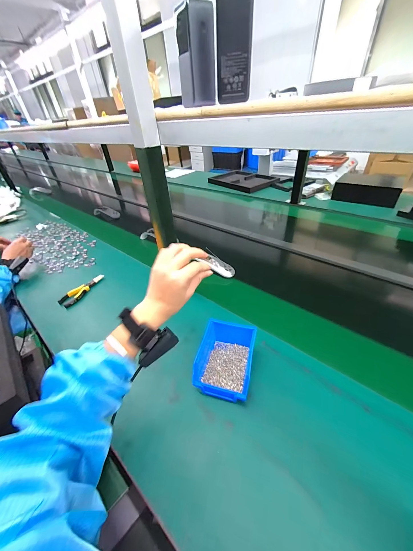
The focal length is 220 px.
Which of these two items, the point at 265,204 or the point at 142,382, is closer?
the point at 142,382

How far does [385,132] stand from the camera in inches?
9.77

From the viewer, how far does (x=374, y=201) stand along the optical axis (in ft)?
3.49

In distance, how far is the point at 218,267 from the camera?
743mm

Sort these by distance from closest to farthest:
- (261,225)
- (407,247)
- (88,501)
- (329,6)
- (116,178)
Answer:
(88,501) → (329,6) → (407,247) → (261,225) → (116,178)

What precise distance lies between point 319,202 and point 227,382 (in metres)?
1.09

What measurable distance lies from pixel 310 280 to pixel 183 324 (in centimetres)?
115.2

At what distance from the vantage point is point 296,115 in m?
0.29

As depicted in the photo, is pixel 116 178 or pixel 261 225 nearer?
pixel 261 225

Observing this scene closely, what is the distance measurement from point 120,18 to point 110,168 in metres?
2.06

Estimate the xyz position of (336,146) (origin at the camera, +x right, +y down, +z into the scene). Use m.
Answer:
(0.160, -0.158, 0.280)

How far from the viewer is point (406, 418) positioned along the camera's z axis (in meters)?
0.39

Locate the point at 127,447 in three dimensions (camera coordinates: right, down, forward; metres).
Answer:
(-0.139, 0.303, 0.370)

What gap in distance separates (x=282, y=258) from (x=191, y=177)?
0.96 meters

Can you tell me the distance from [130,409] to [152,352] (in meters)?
0.15

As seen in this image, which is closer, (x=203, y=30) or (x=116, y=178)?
(x=203, y=30)

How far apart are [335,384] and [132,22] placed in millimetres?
737

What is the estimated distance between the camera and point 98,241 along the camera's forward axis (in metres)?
1.00

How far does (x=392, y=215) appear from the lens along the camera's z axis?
981 millimetres

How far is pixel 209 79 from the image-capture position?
421 millimetres

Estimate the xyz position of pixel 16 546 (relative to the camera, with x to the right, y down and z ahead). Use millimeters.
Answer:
(-140, 201, 151)

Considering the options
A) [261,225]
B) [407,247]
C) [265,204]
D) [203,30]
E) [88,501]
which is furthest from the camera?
[261,225]

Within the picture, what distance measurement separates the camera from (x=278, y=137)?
1.057 ft
